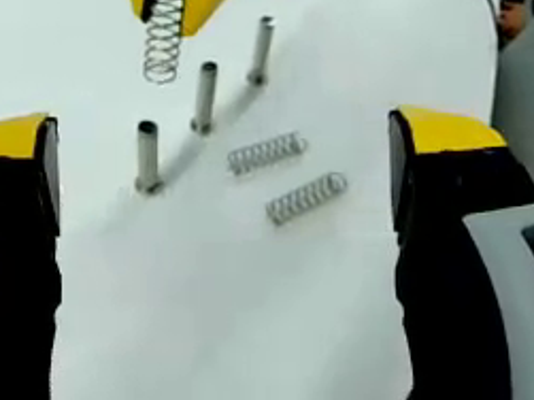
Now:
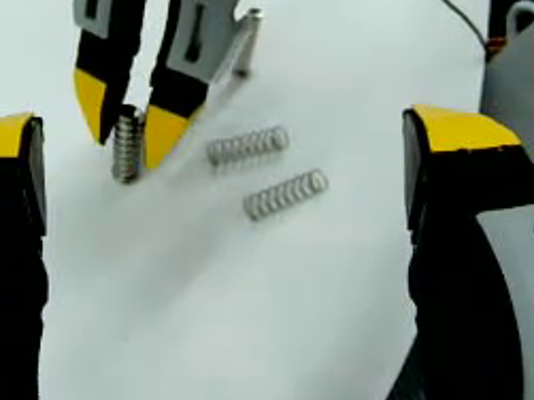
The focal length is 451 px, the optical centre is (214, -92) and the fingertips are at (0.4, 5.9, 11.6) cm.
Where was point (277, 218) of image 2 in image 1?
[299, 220]
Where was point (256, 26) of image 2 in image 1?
[269, 33]
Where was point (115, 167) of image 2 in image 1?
[138, 178]
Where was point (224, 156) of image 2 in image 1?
[245, 163]
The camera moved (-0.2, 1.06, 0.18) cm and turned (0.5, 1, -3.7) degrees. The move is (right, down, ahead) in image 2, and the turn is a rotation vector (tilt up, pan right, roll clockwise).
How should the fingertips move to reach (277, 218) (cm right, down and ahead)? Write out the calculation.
Match in image 1: (299, 220)
Lens distortion: too large to triangulate
Depth by eye: about 21.6 cm
Right of the camera: about 3.6 cm
Down from the camera: about 18.1 cm
Offset = (right, down, depth) - fingertips = (3.6, 18.1, 21.6) - (0.4, 5.9, 11.6) = (3.2, 12.2, 10.0) cm
Would the fingertips close on that exact spot? no
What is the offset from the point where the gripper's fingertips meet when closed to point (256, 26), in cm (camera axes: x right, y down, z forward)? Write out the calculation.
Match in image 1: (269, 33)
Lens distortion: small
Corrected for the turn = (269, 33) rotated by (-0.5, -1, 3.7) degrees = (253, 40)
Parallax in y = 40 - 26 = 14 px
Pixels from centre = 40 - (-92) = 132 px
Depth = (focal length * move down - pixels from centre * move ahead) / parallax = (451 * 1.06 - 132 * 0.18) / 14 = (478.06 - 23.76) / 14 = 454.3 / 14 = 32.5 cm
Right of the camera: about 3.1 cm
Down from the camera: about 8.7 cm
Offset = (right, down, depth) - fingertips = (3.1, 8.7, 32.5) - (0.4, 5.9, 11.6) = (2.7, 2.8, 20.9) cm
Would the fingertips close on that exact spot? no
